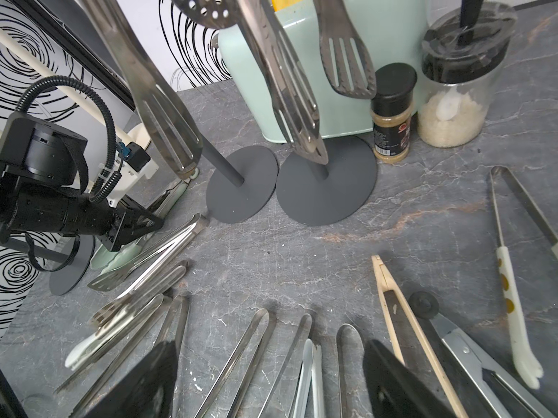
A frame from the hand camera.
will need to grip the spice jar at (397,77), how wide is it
I'd say 0.039 metres.
